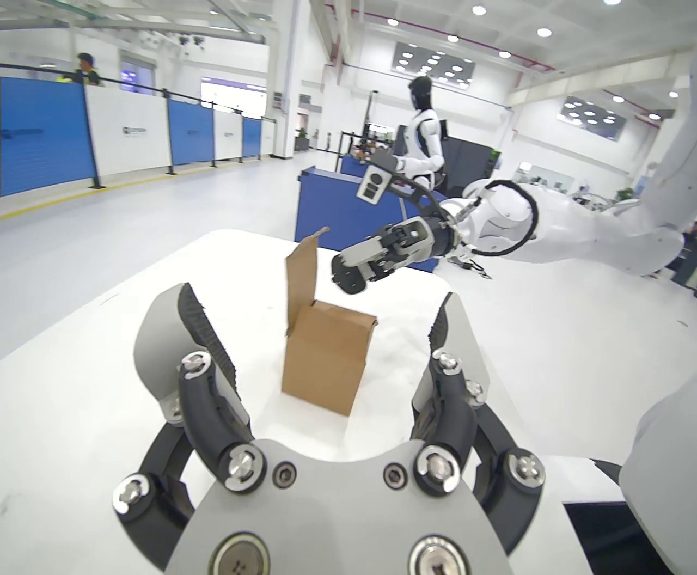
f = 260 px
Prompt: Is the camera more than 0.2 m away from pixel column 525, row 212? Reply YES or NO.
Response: YES.

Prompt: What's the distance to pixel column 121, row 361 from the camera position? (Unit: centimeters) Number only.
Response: 27.8

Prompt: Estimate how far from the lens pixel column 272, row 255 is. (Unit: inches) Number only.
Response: 22.9

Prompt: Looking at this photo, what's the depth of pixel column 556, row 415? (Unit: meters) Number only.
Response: 1.337

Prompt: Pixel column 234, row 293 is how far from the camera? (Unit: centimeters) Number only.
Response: 43.1

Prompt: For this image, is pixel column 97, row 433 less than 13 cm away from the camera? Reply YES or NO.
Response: NO.

